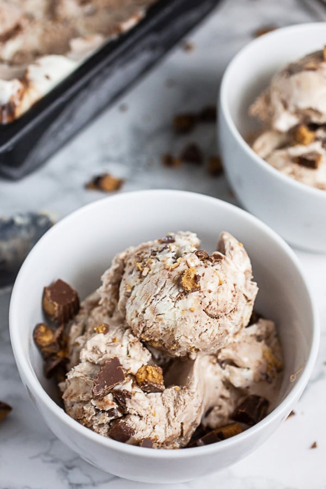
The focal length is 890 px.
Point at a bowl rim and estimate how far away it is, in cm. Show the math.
Position in the image: (126, 447)
Opposite edges: (11, 337), (318, 339)
Size in the image = √((318 − 11)² + (339 − 337)²) = 307 px
Actual size ≈ 11.9 cm
Depth = focal length × actual size / size in the image = 890 × 11.9 / 307 = 34.5 cm
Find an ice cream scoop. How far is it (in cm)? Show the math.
Position in the image: (182, 293)
Opposite edges: (100, 288), (255, 296)
Size in the image = √((255 − 100)² + (296 − 288)²) = 155 px
Actual size ≈ 6.4 cm
Depth = focal length × actual size / size in the image = 890 × 6.4 / 155 = 36.7 cm
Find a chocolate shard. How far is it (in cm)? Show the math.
Position in the image: (60, 302)
Opposite edges: (57, 280), (63, 323)
Size in the image = √((63 − 57)² + (323 − 280)²) = 43 px
Actual size ≈ 1.9 cm
Depth = focal length × actual size / size in the image = 890 × 1.9 / 43 = 39.3 cm
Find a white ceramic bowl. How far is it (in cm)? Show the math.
Position in the image: (83, 273)
Opposite edges: (25, 262), (307, 375)
Size in the image = √((307 − 25)² + (375 − 262)²) = 304 px
Actual size ≈ 13.3 cm
Depth = focal length × actual size / size in the image = 890 × 13.3 / 304 = 38.9 cm
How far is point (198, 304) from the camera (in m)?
0.358
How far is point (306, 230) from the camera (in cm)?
43.9
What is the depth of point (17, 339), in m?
0.355
